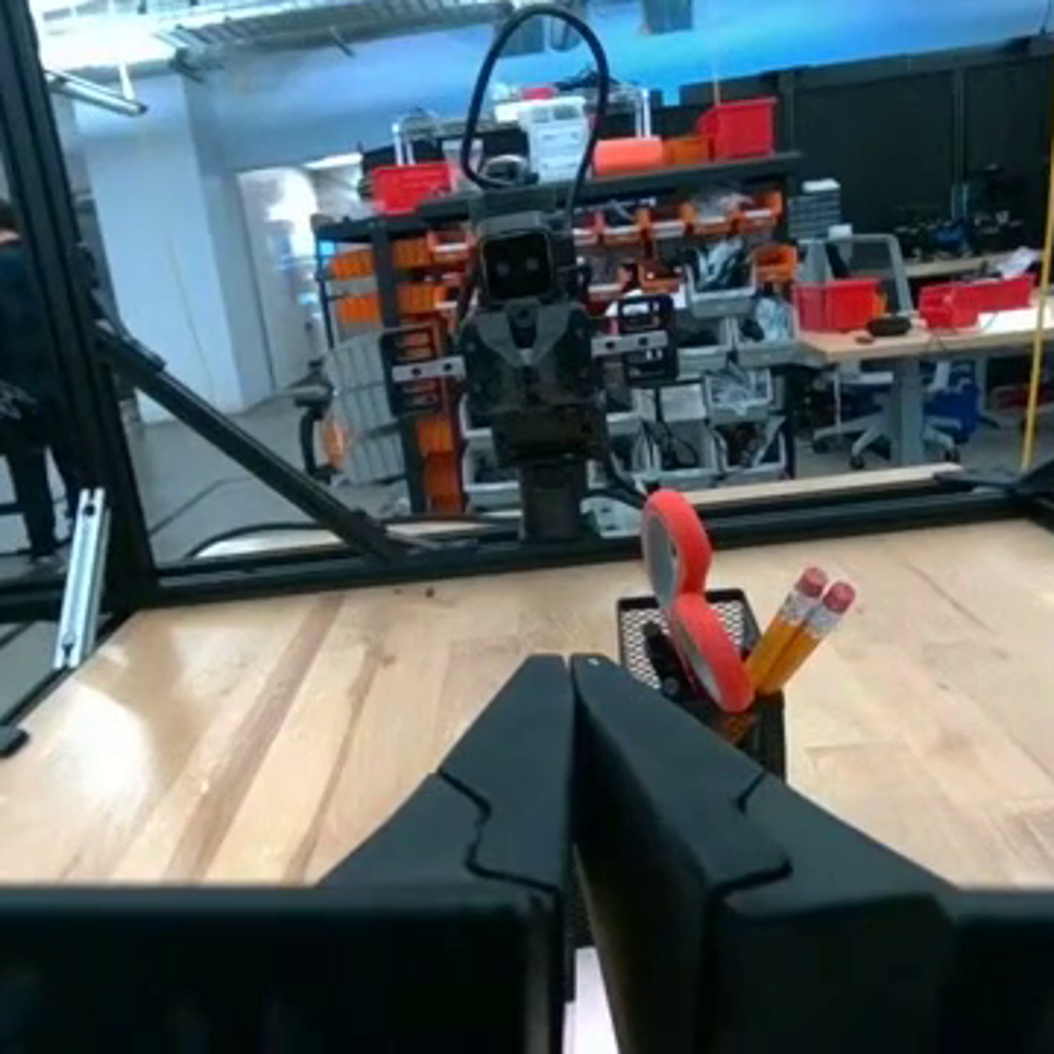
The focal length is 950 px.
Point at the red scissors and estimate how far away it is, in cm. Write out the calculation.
Pixel: (677, 546)
Edges: (658, 493), (724, 709)
Size in the image = sqrt((724 - 658)^2 + (709 - 493)^2) = 226 px
True size ≈ 7.0 cm
Depth = focal length * true size / size in the image = 950 * 7.0 / 226 = 29.4 cm
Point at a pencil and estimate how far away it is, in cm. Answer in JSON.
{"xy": [768, 660], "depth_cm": 28.5}
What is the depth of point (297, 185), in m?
4.64
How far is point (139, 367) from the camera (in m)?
0.72
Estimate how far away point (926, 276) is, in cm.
262.7
